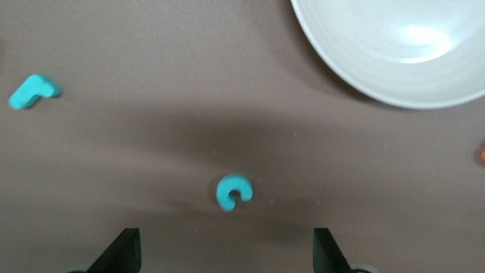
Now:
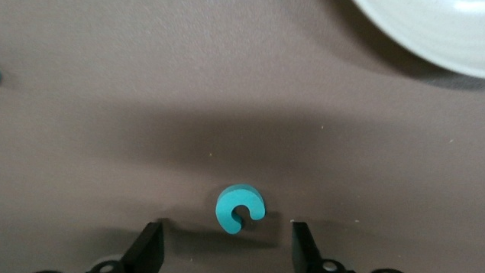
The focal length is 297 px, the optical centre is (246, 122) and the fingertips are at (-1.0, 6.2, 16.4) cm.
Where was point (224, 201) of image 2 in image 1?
[222, 186]
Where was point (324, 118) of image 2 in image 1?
[297, 127]
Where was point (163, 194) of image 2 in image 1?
[175, 181]
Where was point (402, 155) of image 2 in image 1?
[352, 155]
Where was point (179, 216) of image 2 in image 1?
[188, 198]
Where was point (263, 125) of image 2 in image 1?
[253, 130]
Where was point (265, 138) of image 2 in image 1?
[254, 140]
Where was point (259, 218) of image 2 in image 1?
[247, 199]
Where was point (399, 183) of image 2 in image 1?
[350, 176]
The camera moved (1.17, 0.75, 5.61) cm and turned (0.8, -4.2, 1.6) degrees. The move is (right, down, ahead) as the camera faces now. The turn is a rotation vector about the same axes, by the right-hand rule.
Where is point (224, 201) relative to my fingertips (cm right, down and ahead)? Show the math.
Match in image 1: (222, 186)
Lens distortion: small
Corrected for the turn = (222, 186) rotated by (-0.8, 4.2, -1.6) degrees = (246, 190)
Shift in x = 246 - 224 = 22 px
Pixels from centre = 246 - 246 = 0 px
Depth = (focal length * move right - pixels from centre * move ahead) / shift = (297 * 1.17 - 0 * 5.61) / 22 = (347.49 - 0) / 22 = 347.49 / 22 = 15.8 cm
Right of the camera = (x - centre x) * depth / focal length = (224 - 246) * 15.8 / 297 = -1.2 cm
Down from the camera = (y - centre y) * depth / focal length = (201 - 122) * 15.8 / 297 = 4.2 cm
From the fingertips = (right, down, depth) - fingertips = (-1.2, 4.2, 15.8) - (-1.0, 6.2, 16.4) = (-0.2, -2.0, -0.6) cm
Would the fingertips close on that exact spot? no
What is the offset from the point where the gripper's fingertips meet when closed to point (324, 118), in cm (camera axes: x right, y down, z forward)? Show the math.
Match in image 1: (297, 127)
Lens distortion: small, but there's too little parallax to triangulate reliably
Depth ~ 15.3 cm
Right of the camera = (x - centre x) * depth / focal length = (324 - 246) * 15.3 / 297 = 4.0 cm
Down from the camera = (y - centre y) * depth / focal length = (118 - 122) * 15.3 / 297 = -0.2 cm
From the fingertips = (right, down, depth) - fingertips = (4.0, -0.2, 15.3) - (-1.0, 6.2, 16.4) = (5.0, -6.4, -1.1) cm
Would the fingertips close on that exact spot? no
